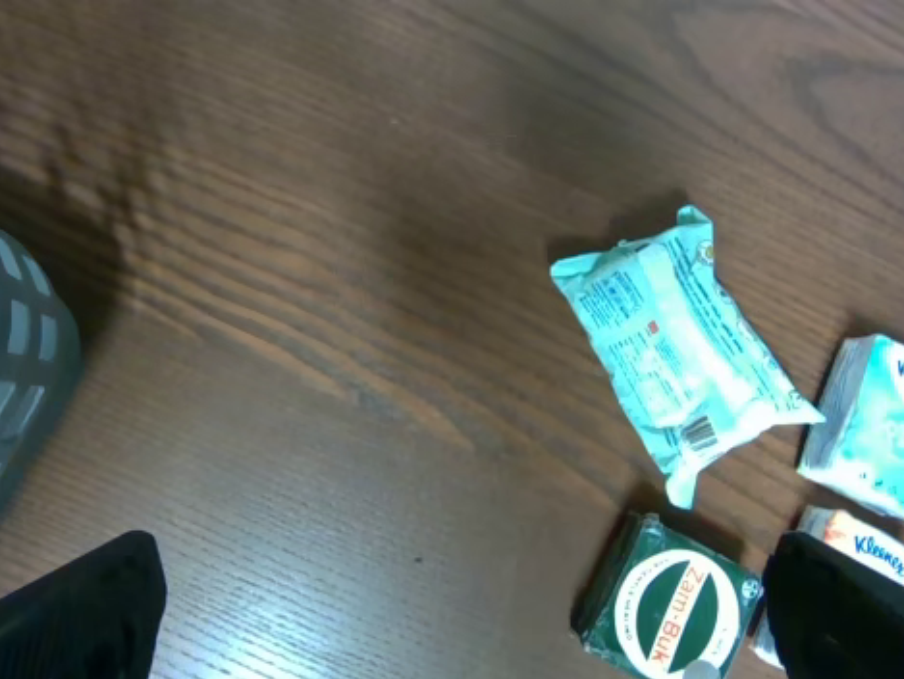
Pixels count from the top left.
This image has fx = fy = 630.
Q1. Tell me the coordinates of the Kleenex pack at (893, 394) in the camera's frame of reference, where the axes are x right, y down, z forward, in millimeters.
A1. [199, 21, 286]

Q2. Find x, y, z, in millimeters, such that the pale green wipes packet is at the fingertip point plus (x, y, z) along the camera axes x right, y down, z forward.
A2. [108, -15, 177]

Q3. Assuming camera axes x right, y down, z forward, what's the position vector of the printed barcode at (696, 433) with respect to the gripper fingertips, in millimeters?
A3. [104, 3, 178]

